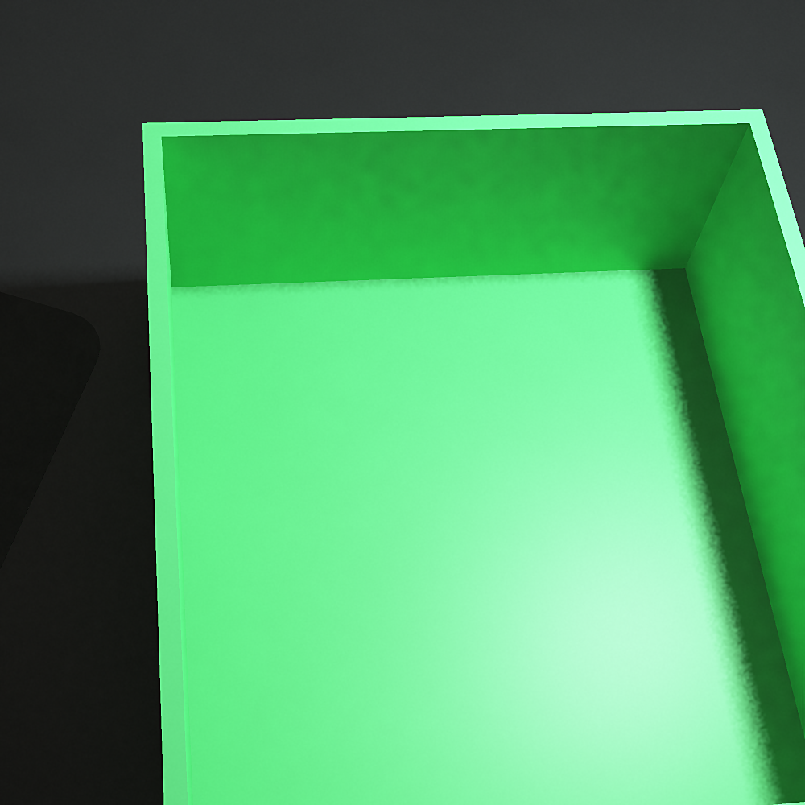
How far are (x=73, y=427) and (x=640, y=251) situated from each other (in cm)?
22.4

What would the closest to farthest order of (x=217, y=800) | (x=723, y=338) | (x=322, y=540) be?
(x=217, y=800), (x=322, y=540), (x=723, y=338)

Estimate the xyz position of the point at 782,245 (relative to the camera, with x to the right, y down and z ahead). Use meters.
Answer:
(0.126, -0.052, 0.485)

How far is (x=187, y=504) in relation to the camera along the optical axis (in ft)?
1.668

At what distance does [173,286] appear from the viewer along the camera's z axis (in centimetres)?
55.3

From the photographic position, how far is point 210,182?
503 millimetres

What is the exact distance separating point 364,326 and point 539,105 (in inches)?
5.50

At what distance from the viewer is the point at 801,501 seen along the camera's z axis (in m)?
0.480

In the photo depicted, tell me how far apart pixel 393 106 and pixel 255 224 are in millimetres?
117

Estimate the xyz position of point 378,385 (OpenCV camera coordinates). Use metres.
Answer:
(-0.009, -0.006, 0.540)

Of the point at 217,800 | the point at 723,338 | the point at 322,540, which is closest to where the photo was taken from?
the point at 217,800

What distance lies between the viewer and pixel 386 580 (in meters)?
0.501

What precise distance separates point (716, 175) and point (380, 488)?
0.166m

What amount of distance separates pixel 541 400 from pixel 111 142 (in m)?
0.203

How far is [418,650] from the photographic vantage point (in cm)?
48.9

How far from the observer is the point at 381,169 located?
50.7cm

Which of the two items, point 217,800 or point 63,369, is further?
point 63,369

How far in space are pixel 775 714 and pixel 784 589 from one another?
4.2 cm

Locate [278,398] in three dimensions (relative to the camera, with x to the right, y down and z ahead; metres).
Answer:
(-0.045, -0.002, 0.533)

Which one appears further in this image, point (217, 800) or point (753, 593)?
point (753, 593)

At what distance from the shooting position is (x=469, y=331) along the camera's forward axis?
21.90 inches

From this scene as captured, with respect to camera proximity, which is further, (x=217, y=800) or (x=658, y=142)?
(x=658, y=142)

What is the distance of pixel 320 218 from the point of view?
20.76 inches
